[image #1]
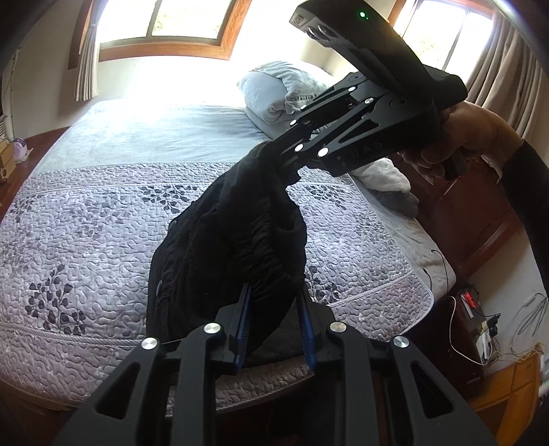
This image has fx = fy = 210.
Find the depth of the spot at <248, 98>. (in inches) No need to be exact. 43
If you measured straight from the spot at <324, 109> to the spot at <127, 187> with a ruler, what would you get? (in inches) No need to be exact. 25
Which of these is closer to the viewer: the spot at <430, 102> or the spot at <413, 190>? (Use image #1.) spot at <430, 102>
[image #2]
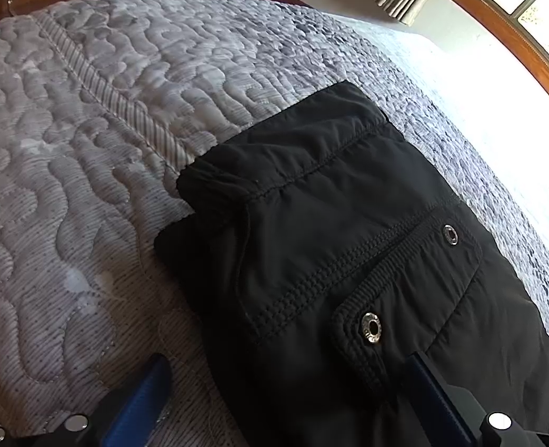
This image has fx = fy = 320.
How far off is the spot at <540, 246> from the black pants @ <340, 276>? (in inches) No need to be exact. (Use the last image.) 27
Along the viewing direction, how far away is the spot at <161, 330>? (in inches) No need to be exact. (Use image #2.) 5
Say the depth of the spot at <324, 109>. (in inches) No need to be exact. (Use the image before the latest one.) 6
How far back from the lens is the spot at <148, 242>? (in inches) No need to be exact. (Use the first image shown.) 17
